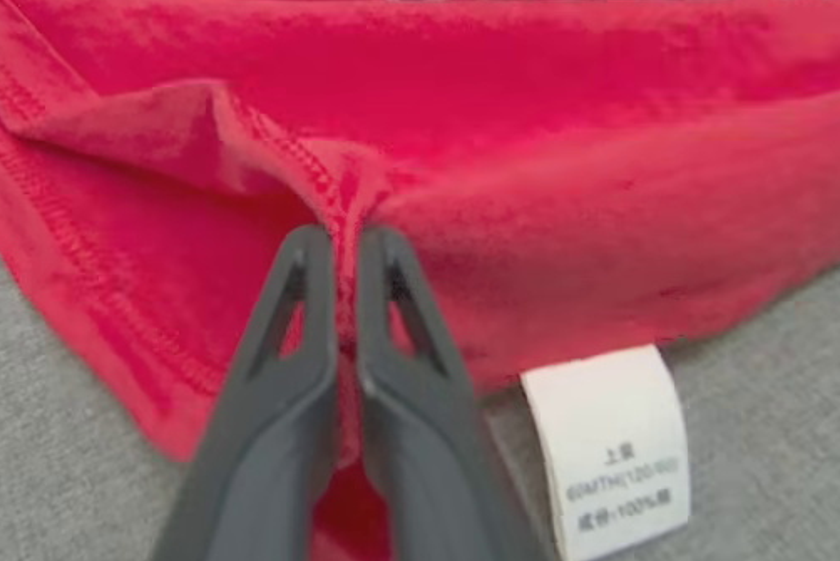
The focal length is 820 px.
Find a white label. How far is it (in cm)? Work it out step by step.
Pixel: (608, 416)
Edge pixels: (594, 358), (633, 545)
Span in the image = √((633 - 594)² + (545 - 358)²) = 191 px
Real span ≈ 3.1 cm
Depth = focal length · real span / span in the image = 820 · 3.1 / 191 = 13.3 cm
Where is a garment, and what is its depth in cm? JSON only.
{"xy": [638, 59], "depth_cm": 18.2}
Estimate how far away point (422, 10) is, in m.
0.185
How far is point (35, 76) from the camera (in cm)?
19.0
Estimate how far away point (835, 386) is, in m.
0.156
